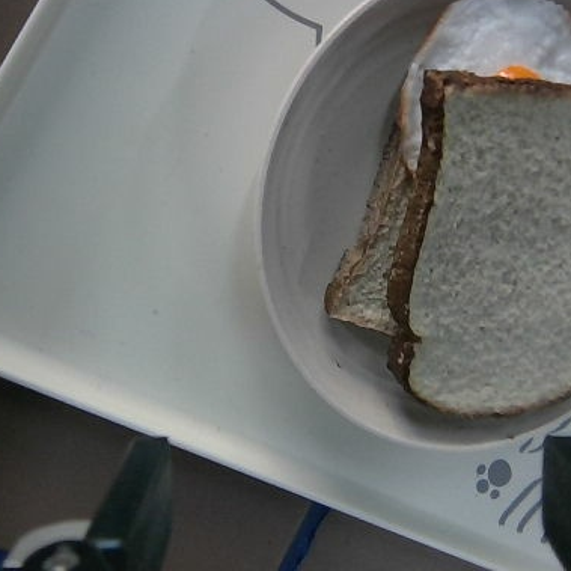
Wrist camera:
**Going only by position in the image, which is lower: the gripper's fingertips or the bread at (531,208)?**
The gripper's fingertips.

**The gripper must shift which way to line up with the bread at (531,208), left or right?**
Right.

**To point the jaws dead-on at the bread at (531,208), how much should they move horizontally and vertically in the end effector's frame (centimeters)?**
7.3 cm to the right; 4.9 cm up.

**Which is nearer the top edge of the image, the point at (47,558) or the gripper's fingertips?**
The gripper's fingertips.

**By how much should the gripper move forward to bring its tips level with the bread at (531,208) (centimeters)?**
Roughly 9.8 cm.

